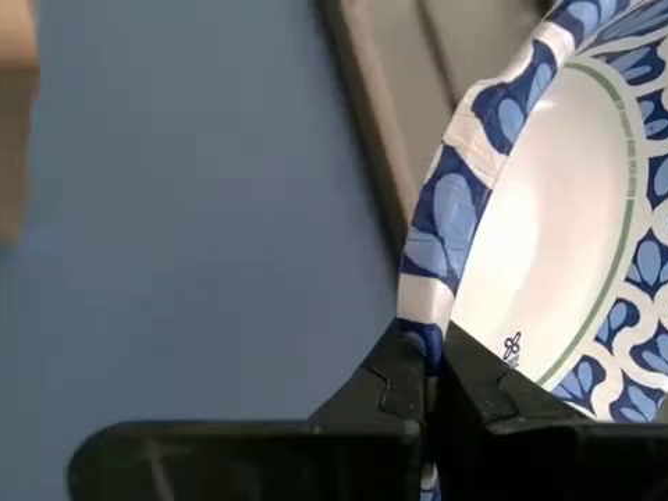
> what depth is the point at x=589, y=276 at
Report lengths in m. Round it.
about 0.17 m
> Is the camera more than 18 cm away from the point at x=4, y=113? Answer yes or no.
no
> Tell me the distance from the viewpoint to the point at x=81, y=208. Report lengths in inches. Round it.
about 10 in
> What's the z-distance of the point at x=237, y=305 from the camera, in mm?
about 280 mm
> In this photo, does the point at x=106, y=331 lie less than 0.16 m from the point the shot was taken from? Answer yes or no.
no
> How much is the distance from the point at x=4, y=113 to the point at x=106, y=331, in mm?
about 151 mm
